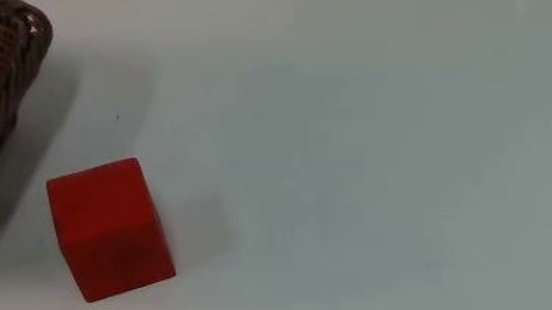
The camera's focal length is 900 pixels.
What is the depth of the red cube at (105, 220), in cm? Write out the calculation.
Physical size ~ 6.7 cm
Endpoints: (90, 169), (127, 290)
Apparent size = sqrt((127 - 90)**2 + (290 - 169)**2) = 127 px
Distance from the camera = focal length * physical size / apparent size = 900 * 6.7 / 127 = 47.5 cm
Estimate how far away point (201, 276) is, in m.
0.495
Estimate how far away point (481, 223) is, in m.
0.513
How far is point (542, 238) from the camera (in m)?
0.505
